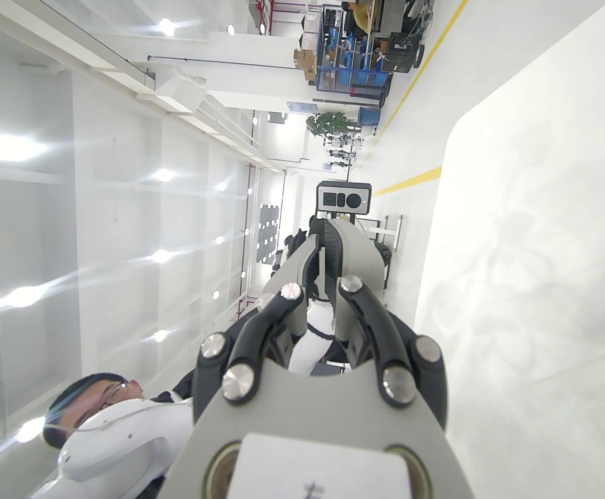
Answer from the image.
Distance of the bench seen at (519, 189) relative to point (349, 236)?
30.6 centimeters
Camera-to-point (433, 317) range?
43.7 centimeters
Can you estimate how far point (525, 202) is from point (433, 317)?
27.5 centimeters
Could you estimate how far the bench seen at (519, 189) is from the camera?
27.9 centimeters
